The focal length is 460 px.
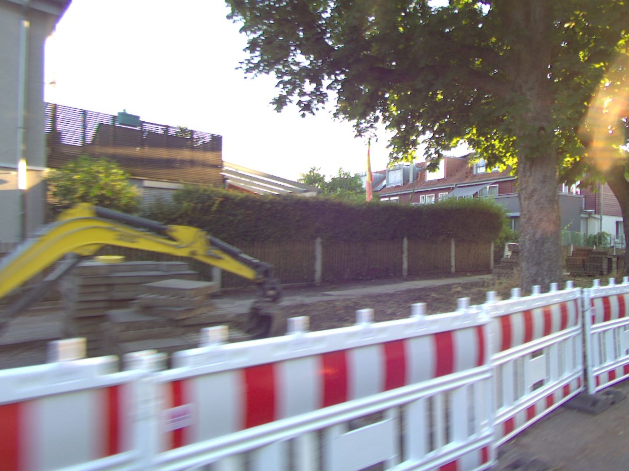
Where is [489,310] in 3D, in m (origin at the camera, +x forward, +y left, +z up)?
(7.38, -2.88, -1.19)

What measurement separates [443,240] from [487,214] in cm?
239

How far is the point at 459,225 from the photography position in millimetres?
14789

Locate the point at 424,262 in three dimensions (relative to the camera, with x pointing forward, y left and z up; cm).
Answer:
(1392, -340, -80)

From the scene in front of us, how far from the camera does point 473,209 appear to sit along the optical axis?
15.2m

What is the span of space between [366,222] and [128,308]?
8.68 m

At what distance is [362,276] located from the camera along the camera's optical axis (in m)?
12.3

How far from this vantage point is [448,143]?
543 inches

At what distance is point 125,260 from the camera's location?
217 inches

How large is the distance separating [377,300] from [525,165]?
3754 millimetres

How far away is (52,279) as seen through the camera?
4.03m

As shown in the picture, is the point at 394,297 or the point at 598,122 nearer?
the point at 394,297

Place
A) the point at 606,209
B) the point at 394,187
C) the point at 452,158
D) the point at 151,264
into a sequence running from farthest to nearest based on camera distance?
the point at 394,187 → the point at 452,158 → the point at 606,209 → the point at 151,264

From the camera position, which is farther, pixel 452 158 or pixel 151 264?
pixel 452 158

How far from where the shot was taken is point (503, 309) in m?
7.44

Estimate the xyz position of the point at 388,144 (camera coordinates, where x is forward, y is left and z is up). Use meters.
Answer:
(15.46, -2.52, 2.97)

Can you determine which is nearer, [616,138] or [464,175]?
[616,138]

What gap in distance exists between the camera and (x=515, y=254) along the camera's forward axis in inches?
406

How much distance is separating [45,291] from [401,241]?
1049 cm

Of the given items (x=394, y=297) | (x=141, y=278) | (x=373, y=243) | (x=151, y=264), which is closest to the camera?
(x=141, y=278)

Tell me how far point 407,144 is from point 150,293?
12.5 metres

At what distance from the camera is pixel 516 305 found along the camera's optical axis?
7.57 m

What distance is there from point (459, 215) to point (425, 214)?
1713 mm
